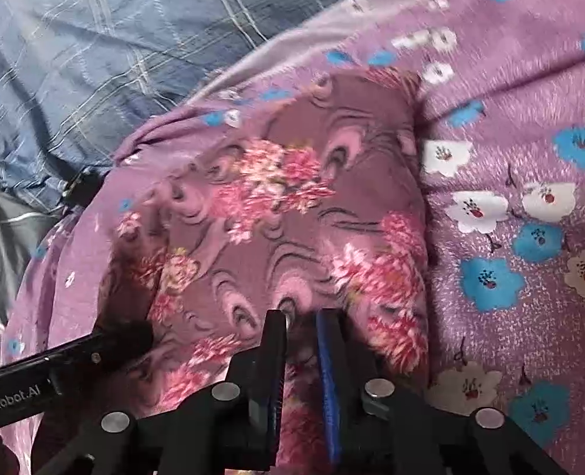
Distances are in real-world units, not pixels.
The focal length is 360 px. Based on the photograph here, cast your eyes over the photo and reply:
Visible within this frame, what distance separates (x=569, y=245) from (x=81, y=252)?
1.354ft

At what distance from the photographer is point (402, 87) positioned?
0.157 metres

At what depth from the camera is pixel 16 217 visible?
47.6 centimetres

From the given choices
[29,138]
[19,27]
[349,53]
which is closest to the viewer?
[349,53]

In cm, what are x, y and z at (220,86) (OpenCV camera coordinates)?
(-7.4, -15.4, 34.0)

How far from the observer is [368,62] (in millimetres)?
229

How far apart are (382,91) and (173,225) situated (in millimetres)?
134

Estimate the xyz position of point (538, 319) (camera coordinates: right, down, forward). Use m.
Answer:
(0.079, 0.027, 0.094)

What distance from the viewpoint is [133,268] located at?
0.188 meters

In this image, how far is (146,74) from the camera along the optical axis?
36.8 centimetres

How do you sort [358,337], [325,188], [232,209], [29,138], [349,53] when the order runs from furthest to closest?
[29,138], [349,53], [232,209], [325,188], [358,337]

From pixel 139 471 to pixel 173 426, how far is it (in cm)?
1.4

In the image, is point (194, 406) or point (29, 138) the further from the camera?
point (29, 138)

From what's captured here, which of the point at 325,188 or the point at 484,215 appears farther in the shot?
the point at 325,188

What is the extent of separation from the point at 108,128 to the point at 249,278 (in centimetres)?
40.3

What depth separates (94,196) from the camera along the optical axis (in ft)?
1.546

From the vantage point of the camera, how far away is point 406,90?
15.6 centimetres

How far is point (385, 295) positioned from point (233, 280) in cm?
6.8

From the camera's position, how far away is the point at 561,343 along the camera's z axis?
0.086m

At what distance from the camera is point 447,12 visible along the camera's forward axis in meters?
0.213

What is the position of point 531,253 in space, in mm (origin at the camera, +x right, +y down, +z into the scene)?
(82, 6, 104)

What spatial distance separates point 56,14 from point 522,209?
1.808 feet

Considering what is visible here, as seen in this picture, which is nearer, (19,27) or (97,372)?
(97,372)
